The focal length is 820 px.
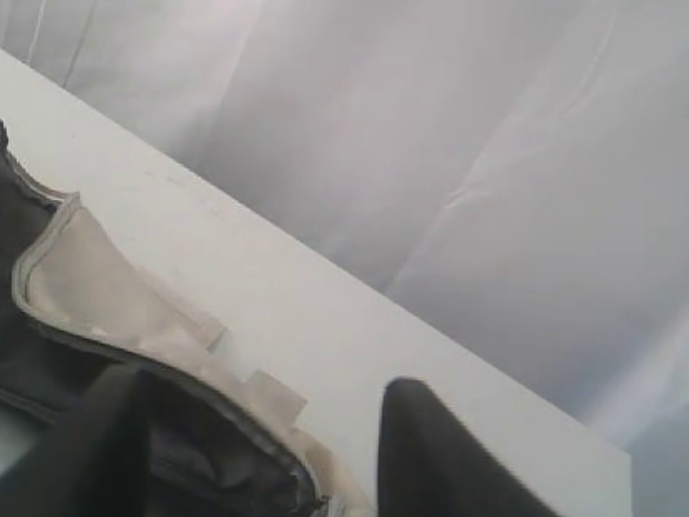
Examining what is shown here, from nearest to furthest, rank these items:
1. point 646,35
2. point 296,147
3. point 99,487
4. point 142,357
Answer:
point 99,487, point 142,357, point 646,35, point 296,147

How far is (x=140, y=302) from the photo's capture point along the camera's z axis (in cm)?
48.9

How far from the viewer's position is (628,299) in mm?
797

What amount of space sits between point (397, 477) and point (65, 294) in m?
0.377

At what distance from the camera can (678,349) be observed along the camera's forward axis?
81.2 centimetres

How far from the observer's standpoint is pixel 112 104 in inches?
33.18

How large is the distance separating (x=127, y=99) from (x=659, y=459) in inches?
25.92

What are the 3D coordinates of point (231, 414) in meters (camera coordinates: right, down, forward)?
(-0.058, 0.080, 0.423)

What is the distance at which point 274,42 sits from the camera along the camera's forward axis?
0.748 meters

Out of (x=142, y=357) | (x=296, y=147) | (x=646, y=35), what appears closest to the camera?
(x=142, y=357)

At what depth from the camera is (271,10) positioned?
731mm

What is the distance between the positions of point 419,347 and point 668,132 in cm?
27.5

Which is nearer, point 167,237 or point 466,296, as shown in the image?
point 167,237

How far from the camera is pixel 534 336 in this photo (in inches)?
33.56

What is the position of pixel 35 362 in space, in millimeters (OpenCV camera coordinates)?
(-162, 55, 423)

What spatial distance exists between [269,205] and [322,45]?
19.0 cm

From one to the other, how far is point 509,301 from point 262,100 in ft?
1.029

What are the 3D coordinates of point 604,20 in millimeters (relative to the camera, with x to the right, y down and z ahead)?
(202, -186, 658)

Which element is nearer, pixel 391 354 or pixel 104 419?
pixel 104 419

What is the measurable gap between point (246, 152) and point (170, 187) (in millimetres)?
105

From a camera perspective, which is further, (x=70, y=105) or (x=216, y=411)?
(x=70, y=105)

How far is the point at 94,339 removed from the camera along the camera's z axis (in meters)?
0.414

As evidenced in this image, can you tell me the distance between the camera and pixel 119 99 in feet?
2.746
